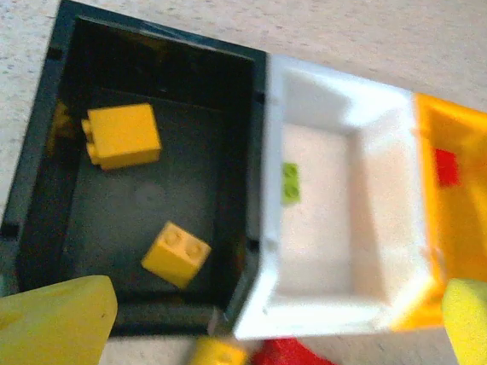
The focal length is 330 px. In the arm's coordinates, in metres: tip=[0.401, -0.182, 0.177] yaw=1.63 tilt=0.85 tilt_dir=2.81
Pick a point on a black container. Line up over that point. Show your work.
Black container: pixel (78, 220)
Going straight down, the gripper lands at: (191, 282)
Gap right in the picture ~ -0.075 m
Gap up in the picture ~ 0.038 m
Picture right, in the arm's axes = (cos(yaw), sin(yaw)) = (cos(1.63), sin(1.63)) = (-0.059, 0.998)
Picture up, in the arm's axes = (-sin(yaw), cos(yaw)) = (-0.998, -0.059)
Move = gap right * picture right + gap up * picture up = -0.075 * (-0.059, 0.998) + 0.038 * (-0.998, -0.059) = (-0.033, -0.077) m
Target = tip + move = (0.401, -0.182) + (-0.033, -0.077) = (0.368, -0.259) m
Length of the move = sqrt((-0.033)**2 + (-0.077)**2) = 0.084 m
Already lined up (within 0.02 m)? 0.084 >= 0.02, so no
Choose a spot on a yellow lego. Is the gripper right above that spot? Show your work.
Yellow lego: pixel (122, 135)
Going straight down, the gripper lands at: (191, 282)
Gap right in the picture ~ -0.054 m
Gap up in the picture ~ 0.090 m
Picture right, in the arm's axes = (cos(yaw), sin(yaw)) = (cos(1.63), sin(1.63)) = (-0.059, 0.998)
Picture up, in the arm's axes = (-sin(yaw), cos(yaw)) = (-0.998, -0.059)
Move = gap right * picture right + gap up * picture up = -0.054 * (-0.059, 0.998) + 0.090 * (-0.998, -0.059) = (-0.087, -0.059) m
Target = tip + move = (0.401, -0.182) + (-0.087, -0.059) = (0.314, -0.241) m
Length of the move = sqrt((-0.087)**2 + (-0.059)**2) = 0.105 m
Lined up (within 0.02 m)? 0.105 >= 0.02, so no
